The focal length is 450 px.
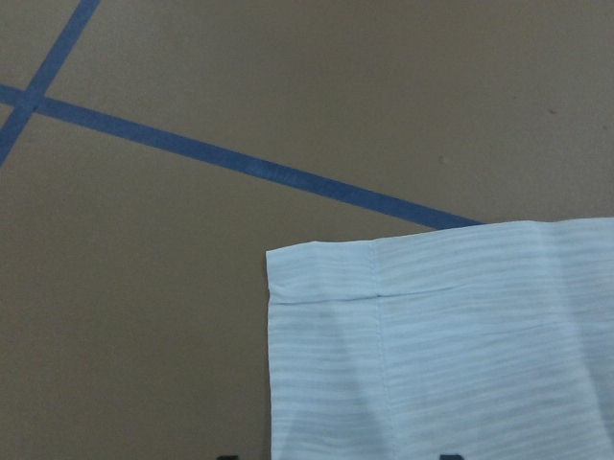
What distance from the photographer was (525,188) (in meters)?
0.222

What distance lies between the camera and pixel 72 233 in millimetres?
202

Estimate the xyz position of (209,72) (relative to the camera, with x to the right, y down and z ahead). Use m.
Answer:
(-0.051, -0.084, 0.235)

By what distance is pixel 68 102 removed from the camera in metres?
0.225

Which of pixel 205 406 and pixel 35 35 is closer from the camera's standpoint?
pixel 205 406

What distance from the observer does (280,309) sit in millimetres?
194

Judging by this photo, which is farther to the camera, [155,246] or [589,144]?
[589,144]

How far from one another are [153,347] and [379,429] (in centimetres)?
9.8

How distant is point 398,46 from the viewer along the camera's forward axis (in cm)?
24.8

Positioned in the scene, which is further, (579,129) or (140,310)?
(579,129)

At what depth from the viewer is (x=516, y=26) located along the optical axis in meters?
0.257

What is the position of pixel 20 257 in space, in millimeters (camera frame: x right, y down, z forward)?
(-127, 11, 197)

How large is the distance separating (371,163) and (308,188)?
0.035 meters

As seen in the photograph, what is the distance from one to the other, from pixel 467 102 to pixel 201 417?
0.201 m

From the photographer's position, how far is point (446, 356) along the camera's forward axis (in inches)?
7.44

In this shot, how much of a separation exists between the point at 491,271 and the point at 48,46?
252mm

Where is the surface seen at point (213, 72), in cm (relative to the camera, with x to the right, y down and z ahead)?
(-4.9, -8.5, 23.5)

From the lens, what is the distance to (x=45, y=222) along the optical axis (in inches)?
7.97

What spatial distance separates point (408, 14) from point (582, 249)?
15.8cm

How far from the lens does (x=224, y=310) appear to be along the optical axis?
0.635ft

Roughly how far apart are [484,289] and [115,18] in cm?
23.8
